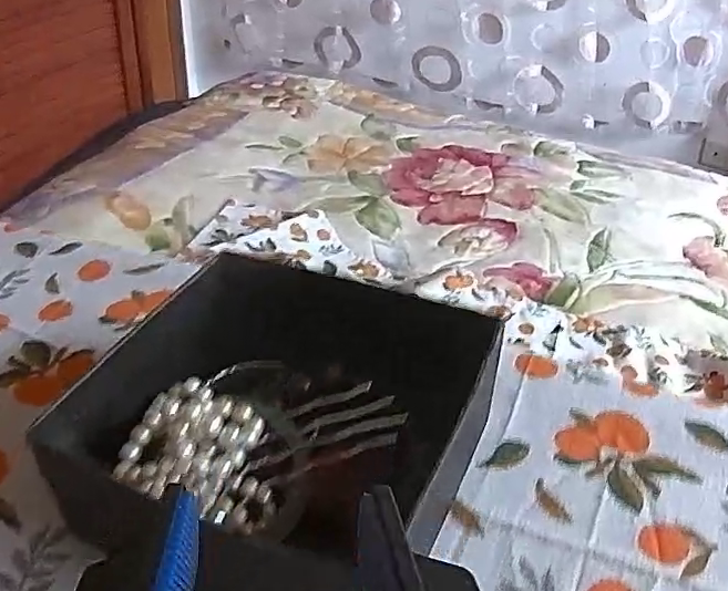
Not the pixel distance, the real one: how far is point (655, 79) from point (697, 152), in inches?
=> 10.0
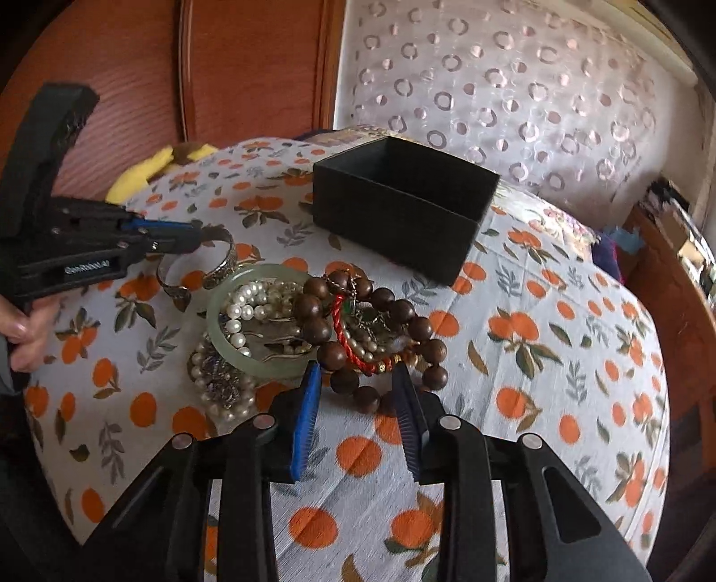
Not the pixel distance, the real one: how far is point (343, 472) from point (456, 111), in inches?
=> 83.7
